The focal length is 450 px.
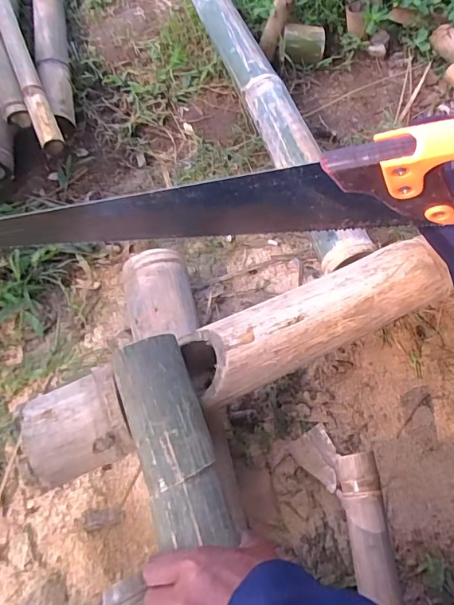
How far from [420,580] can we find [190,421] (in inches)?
12.29

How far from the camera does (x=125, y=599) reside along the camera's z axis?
52.6cm

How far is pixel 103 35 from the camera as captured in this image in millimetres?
1040

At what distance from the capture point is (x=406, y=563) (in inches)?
20.91

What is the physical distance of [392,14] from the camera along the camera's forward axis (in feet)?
2.873

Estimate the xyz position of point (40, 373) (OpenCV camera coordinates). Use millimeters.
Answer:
(-242, 84, 715)

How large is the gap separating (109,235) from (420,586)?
49.3 centimetres

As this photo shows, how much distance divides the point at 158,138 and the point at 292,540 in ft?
2.413

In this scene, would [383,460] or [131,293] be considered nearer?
[383,460]

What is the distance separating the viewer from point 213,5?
2.869 feet

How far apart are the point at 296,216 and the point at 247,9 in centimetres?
84.7

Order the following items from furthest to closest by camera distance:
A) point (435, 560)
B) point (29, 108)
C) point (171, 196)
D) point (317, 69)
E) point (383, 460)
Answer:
point (317, 69) → point (29, 108) → point (383, 460) → point (435, 560) → point (171, 196)

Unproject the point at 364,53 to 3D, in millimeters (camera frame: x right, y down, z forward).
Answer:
(313, -580, 929)

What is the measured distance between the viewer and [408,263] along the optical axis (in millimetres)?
550

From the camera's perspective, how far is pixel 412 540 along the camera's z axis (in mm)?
540

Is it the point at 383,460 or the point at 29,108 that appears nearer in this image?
the point at 383,460

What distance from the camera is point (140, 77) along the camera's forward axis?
0.986 m

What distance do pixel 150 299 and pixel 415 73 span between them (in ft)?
2.453

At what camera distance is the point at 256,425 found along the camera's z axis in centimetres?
62.8

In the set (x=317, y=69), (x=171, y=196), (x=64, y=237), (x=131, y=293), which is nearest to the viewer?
(x=171, y=196)

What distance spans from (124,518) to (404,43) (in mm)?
1040

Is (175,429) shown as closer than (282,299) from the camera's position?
Yes

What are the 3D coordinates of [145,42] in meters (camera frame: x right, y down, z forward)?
(-0.185, -0.596, 1.001)
